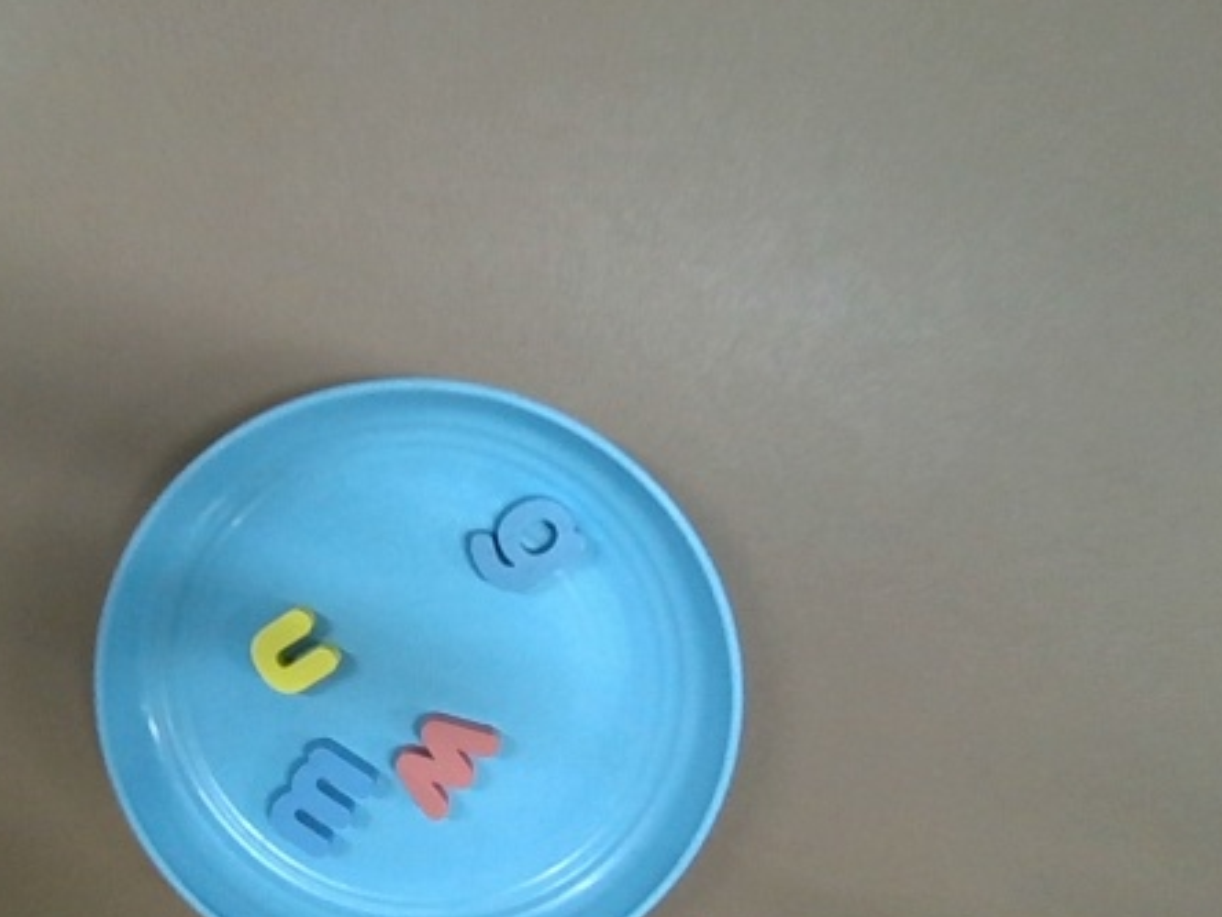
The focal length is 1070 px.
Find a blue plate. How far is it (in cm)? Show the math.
Pixel: (444, 819)
Edge pixels: (97, 688), (741, 688)
Size in the image = 741 - 97 = 644 px
True size ≈ 19.6 cm
Depth = focal length · true size / size in the image = 1070 · 19.6 / 644 = 32.6 cm
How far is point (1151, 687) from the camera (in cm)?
33.9
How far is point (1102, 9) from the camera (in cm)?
30.1
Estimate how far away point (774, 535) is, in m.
0.334
